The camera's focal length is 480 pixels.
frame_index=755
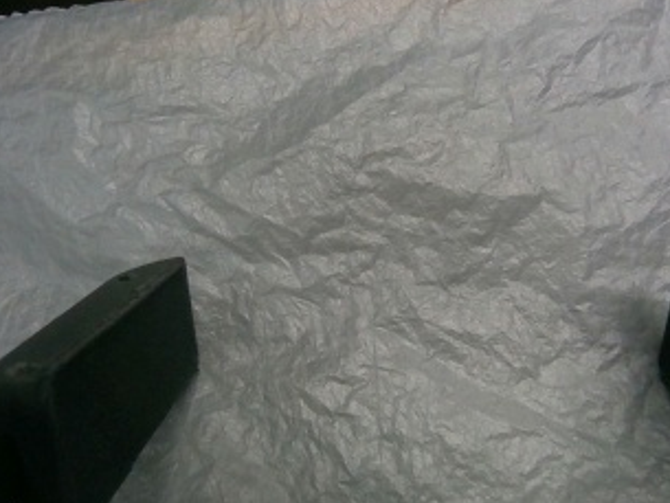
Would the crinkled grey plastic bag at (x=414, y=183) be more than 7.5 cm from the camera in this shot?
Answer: Yes
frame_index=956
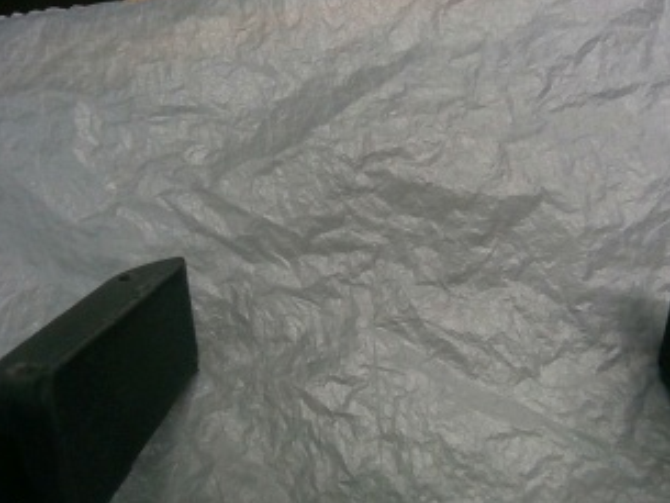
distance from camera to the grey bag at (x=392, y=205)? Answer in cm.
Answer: 14.0 cm
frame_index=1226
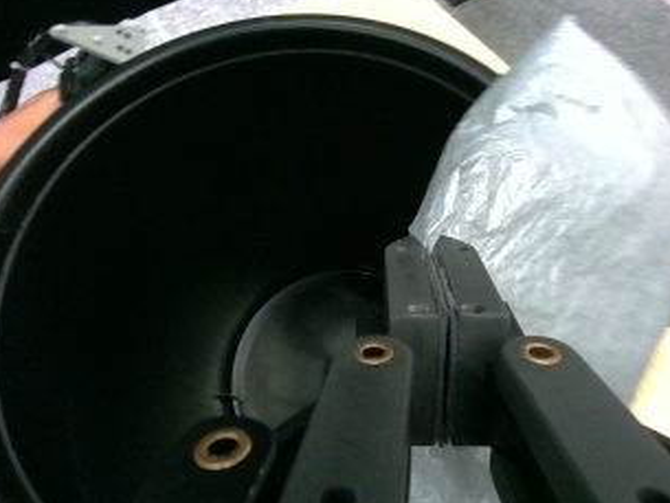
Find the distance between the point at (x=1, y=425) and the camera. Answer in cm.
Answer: 18.9 cm
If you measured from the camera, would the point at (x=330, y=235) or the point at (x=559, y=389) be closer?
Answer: The point at (x=559, y=389)
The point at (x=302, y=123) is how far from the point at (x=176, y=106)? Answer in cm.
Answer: 6.3 cm
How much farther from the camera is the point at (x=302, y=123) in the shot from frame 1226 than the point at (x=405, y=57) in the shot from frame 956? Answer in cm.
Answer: 10.3 cm
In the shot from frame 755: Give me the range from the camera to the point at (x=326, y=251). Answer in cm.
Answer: 13.7 cm
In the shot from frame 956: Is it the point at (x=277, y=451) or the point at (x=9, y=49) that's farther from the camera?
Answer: The point at (x=9, y=49)
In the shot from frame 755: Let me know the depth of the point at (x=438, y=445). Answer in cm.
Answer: 11.0 cm
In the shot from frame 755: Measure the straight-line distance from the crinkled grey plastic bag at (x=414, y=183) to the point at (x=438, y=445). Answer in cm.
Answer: 7.0 cm
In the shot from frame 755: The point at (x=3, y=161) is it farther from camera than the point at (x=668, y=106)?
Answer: Yes
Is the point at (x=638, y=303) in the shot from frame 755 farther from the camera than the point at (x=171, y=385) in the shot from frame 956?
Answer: Yes
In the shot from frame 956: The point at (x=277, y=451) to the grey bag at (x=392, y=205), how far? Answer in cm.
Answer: 7.2 cm
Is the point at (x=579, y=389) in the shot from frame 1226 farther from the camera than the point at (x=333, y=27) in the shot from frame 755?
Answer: No
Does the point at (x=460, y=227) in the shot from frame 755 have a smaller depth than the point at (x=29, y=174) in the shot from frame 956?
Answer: Yes
